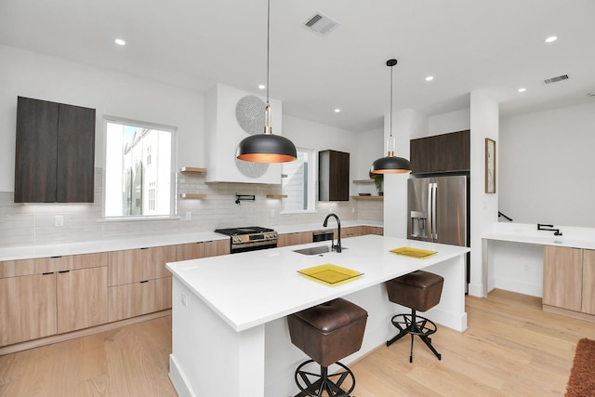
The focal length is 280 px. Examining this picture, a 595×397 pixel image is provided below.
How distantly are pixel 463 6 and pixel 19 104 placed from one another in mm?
4010

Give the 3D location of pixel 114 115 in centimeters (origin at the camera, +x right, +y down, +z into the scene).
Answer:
(-221, -100, 338)

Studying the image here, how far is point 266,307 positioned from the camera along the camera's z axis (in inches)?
52.2

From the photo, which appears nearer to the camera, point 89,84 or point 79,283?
point 79,283

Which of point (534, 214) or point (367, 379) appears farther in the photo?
point (534, 214)

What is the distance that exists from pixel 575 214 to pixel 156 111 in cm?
618

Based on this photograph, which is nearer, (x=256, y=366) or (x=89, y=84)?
(x=256, y=366)

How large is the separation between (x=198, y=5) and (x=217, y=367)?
2.55 meters

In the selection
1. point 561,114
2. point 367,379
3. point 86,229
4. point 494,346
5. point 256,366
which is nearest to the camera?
point 256,366

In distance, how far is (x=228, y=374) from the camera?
4.50 ft

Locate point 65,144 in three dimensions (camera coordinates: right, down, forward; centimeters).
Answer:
(-237, -55, 285)

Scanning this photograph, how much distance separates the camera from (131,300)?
302cm

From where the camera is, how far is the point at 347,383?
211cm

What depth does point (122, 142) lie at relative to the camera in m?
3.54

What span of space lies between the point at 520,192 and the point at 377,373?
13.7 ft

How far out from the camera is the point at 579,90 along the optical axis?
3.67 m

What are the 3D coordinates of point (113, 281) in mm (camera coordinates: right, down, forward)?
(-1910, 861, 2904)

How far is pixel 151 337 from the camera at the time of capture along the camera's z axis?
2820 millimetres

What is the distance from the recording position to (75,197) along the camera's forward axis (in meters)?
2.93

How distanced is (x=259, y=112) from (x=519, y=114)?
169 inches

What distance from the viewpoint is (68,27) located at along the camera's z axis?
8.16 ft

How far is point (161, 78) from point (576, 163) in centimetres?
599

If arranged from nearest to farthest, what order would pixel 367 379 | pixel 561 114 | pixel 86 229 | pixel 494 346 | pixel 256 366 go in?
pixel 256 366, pixel 367 379, pixel 494 346, pixel 86 229, pixel 561 114
